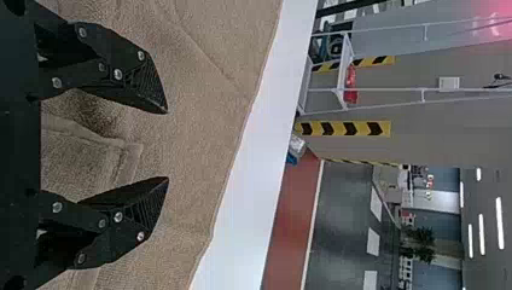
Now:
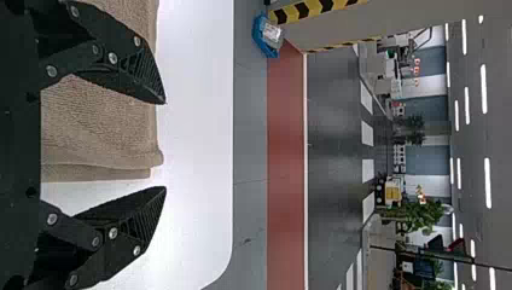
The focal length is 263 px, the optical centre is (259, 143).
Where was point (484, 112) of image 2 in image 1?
[501, 248]
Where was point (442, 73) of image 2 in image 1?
[455, 191]
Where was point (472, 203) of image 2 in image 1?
out of view
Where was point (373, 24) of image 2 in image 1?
[392, 153]
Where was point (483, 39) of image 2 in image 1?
[497, 170]
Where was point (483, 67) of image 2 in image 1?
[498, 199]
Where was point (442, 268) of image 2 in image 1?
out of view
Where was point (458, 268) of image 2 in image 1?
out of view
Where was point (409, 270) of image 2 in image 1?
out of view
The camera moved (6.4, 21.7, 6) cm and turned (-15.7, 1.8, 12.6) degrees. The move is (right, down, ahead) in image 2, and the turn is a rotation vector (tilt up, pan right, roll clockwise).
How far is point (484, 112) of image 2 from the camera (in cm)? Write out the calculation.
Match in image 1: (501, 248)
Lens distortion: small
Without the rotation = (501, 248) rotated by (15.7, -1.8, -12.6) degrees = (485, 120)
Disparity in y = 120 - 112 = 8 px, too small to triangulate
Estimated depth ≈ 664.4 cm
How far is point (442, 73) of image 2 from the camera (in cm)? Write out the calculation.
Match in image 1: (455, 191)
Lens distortion: small
Without the rotation = (455, 191) rotated by (15.7, -1.8, -12.6) degrees = (442, 76)
Disparity in y = 76 - 73 = 3 px, too small to triangulate
Estimated depth ≈ 1231.2 cm
